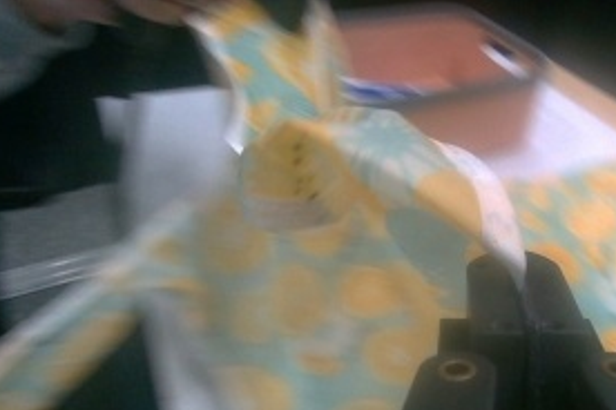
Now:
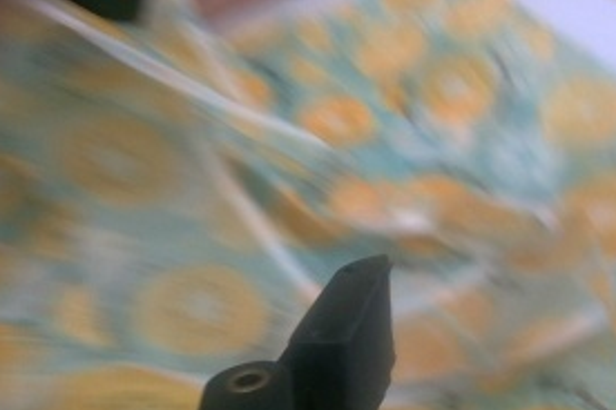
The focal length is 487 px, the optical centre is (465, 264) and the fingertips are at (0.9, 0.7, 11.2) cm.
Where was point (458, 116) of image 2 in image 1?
out of view
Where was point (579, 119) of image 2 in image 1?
out of view
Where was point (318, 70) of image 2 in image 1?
[537, 220]
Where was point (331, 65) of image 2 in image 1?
[547, 219]
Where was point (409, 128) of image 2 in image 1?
[607, 285]
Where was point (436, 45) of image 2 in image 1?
out of view
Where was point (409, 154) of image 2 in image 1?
[610, 307]
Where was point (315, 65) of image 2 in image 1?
[536, 216]
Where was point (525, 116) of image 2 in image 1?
out of view
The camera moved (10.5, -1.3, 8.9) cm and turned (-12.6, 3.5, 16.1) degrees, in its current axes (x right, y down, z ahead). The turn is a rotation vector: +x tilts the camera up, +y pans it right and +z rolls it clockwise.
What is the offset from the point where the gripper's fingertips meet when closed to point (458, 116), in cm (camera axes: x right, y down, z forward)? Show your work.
Match in image 1: out of view, so can't triangulate
Depth ≈ 27.3 cm
Right of the camera = (x − centre x) × depth ÷ focal length = (458 − 465) × 27.3 ÷ 487 = -0.4 cm
Down from the camera = (y − centre y) × depth ÷ focal length = (116 − 264) × 27.3 ÷ 487 = -8.3 cm
From the fingertips = (right, down, depth) − fingertips = (-0.4, -8.3, 27.3) − (0.9, 0.7, 11.2) = (-1.3, -9.0, 16.1) cm
Between the fingers? no
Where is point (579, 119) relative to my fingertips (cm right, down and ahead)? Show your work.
Match in image 1: out of view, so can't triangulate
Depth ≈ 26.7 cm
Right of the camera = (x − centre x) × depth ÷ focal length = (579 − 465) × 26.7 ÷ 487 = 6.3 cm
Down from the camera = (y − centre y) × depth ÷ focal length = (119 − 264) × 26.7 ÷ 487 = -7.9 cm
From the fingertips = (right, down, depth) − fingertips = (6.3, -7.9, 26.7) − (0.9, 0.7, 11.2) = (5.4, -8.6, 15.5) cm
Between the fingers? no
